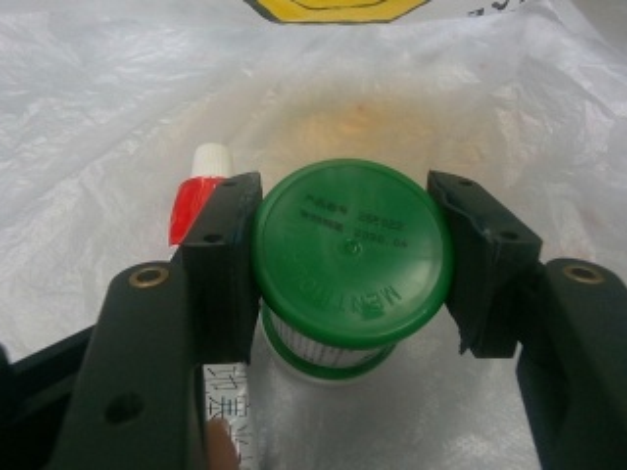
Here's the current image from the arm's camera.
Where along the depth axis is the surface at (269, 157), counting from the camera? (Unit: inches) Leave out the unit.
6.3
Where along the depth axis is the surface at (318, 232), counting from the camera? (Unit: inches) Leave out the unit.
2.9
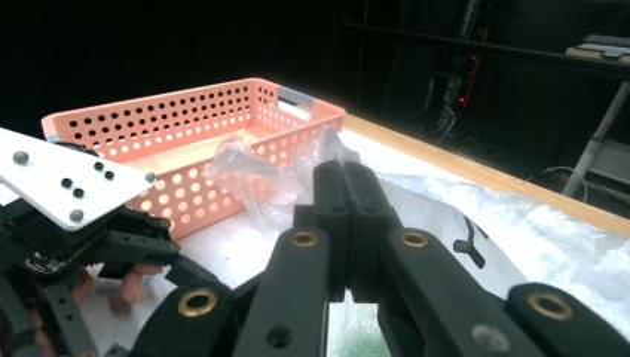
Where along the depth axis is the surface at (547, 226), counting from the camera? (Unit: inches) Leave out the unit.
11.7
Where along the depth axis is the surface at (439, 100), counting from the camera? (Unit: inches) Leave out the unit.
75.3
